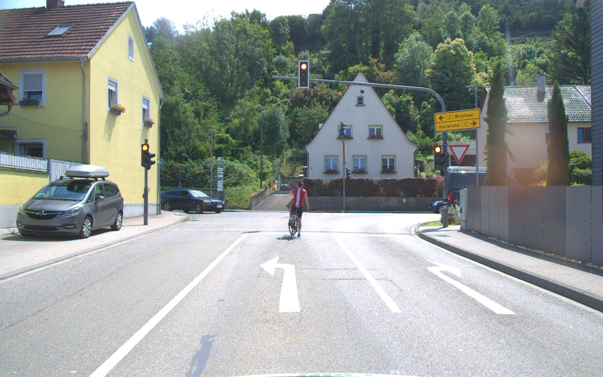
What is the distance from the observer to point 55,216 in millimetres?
13867

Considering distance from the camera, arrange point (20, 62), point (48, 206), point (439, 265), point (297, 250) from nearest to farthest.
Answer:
point (439, 265) → point (297, 250) → point (48, 206) → point (20, 62)

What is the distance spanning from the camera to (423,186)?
4010 cm

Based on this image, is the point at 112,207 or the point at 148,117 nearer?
the point at 112,207

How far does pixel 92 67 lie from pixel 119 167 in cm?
450

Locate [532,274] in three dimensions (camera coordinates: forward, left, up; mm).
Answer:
(8747, -3900, -1466)

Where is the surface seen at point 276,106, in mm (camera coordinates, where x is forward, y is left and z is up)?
(66145, 3964, 9796)

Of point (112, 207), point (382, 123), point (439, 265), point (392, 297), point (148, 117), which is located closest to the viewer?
point (392, 297)

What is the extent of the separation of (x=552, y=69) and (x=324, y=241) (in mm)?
72809

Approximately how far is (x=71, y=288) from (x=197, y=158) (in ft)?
133

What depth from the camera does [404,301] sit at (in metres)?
6.76

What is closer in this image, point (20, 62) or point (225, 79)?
point (20, 62)

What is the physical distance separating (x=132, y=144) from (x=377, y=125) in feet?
87.7

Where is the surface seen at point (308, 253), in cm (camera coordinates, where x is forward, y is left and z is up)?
(1134, -6, -145)

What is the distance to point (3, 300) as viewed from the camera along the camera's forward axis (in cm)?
676

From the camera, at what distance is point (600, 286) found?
7495mm

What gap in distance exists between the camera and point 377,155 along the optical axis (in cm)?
4588

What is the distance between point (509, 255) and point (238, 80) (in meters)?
71.7

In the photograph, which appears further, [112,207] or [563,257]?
[112,207]

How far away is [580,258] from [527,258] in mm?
983

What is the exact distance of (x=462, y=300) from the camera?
22.4 feet

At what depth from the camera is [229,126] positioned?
6294 centimetres

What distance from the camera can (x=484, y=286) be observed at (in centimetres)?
787
